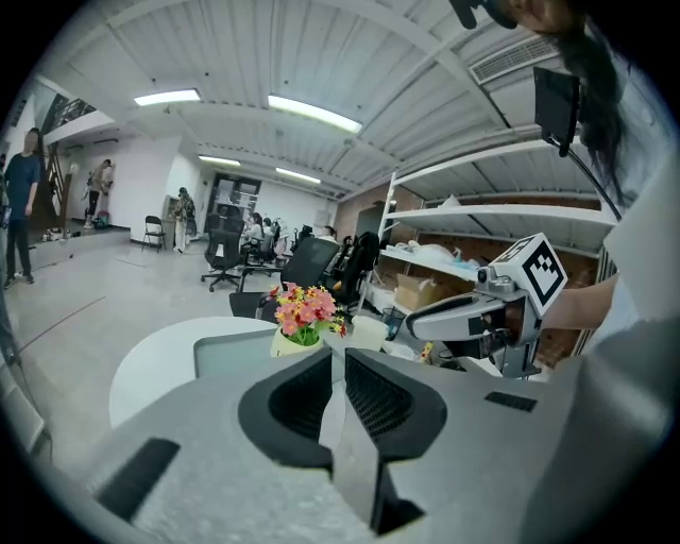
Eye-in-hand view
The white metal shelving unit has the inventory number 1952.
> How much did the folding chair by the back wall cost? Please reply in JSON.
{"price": null, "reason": "The photo doesn't show what the chair cost."}
> For this image, is pixel (x=320, y=241) less than 0.59 m away from the camera? Answer yes or no.
No.
> Going by depth from the camera, is pixel (x=282, y=378) the nearer one relative to the flower at pixel (x=303, y=311)? Answer yes or no.
Yes.
> distance pixel (x=320, y=241) and the flower at pixel (x=303, y=311)
Tell me briefly.
0.95 m
> Camera distance of pixel (x=378, y=135)? Answer in a sentence.
I'd say 2.15 m.
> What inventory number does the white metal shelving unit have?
The shelving unit's inventory number is 1952.
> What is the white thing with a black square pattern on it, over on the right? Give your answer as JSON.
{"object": "cube with a printed fiducial marker"}
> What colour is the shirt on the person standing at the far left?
Dark blue
